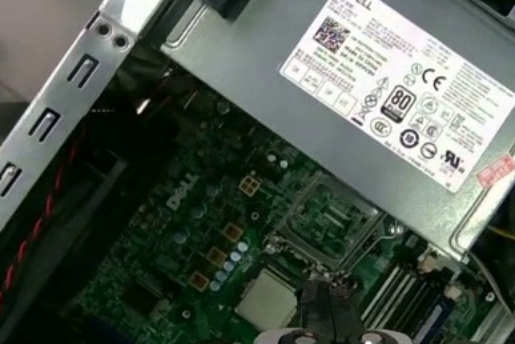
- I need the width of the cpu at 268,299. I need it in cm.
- around 3.4 centimetres
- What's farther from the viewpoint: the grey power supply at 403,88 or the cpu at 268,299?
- the cpu
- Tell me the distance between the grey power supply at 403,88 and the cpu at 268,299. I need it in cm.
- around 19.3 centimetres
